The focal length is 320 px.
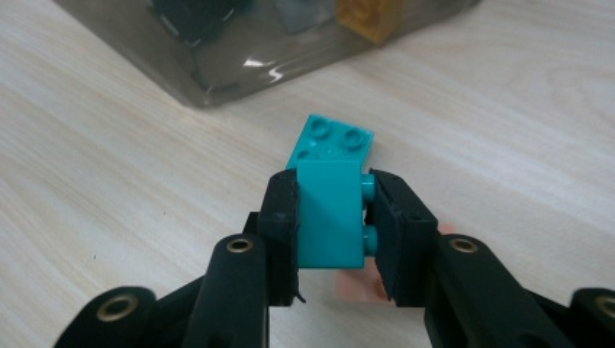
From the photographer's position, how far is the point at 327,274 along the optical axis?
144 mm

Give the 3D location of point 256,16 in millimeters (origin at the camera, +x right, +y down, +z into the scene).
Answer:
(-32, -99, 199)

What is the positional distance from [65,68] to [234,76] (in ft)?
0.406

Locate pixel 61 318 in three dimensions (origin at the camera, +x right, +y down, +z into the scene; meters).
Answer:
(-0.121, 0.071, 0.154)

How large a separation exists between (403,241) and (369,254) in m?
0.020

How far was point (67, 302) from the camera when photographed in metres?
0.156

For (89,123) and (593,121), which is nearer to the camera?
(593,121)

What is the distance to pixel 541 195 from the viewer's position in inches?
5.60

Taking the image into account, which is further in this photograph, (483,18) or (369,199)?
(483,18)

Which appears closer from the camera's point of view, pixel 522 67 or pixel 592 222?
pixel 592 222

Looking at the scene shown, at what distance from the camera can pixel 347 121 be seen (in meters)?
0.168

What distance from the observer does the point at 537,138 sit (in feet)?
0.495

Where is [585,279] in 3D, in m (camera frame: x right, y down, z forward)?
(0.115, 0.043, 0.129)

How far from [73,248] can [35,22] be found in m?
0.181

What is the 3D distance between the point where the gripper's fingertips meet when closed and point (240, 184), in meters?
0.068

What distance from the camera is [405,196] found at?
8.4 cm

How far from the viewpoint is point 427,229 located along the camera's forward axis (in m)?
0.072

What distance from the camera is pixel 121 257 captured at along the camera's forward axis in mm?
160

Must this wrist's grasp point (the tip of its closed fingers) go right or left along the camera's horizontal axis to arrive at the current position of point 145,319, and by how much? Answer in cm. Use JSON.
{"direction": "left", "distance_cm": 3.7}

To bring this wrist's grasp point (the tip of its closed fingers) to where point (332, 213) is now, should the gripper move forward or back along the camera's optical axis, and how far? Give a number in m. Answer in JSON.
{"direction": "back", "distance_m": 0.022}

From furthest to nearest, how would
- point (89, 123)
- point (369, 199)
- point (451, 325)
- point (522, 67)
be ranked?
point (89, 123)
point (522, 67)
point (369, 199)
point (451, 325)

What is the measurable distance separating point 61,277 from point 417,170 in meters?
0.189

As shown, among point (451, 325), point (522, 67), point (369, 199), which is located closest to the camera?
point (451, 325)

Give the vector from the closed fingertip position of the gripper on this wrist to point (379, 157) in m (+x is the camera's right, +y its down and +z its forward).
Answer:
(0.028, -0.015, 0.047)

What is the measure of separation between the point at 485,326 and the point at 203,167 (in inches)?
5.94

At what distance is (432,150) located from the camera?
0.156 metres
